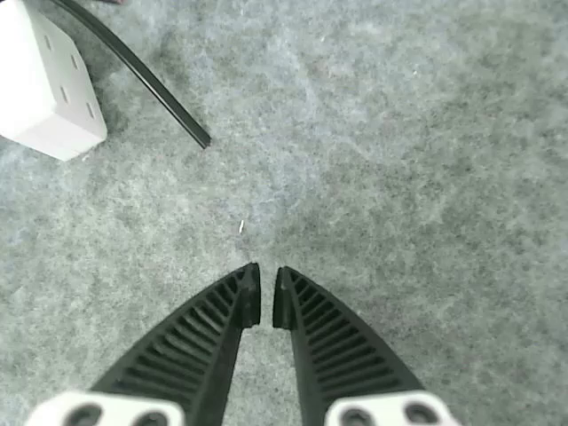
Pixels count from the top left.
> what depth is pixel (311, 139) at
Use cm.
17.1
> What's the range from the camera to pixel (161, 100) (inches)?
6.6
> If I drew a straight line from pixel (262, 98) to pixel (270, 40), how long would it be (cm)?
2.6
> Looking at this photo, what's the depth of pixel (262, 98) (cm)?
17.7
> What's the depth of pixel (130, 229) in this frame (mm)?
187
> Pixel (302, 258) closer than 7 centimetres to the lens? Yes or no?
no
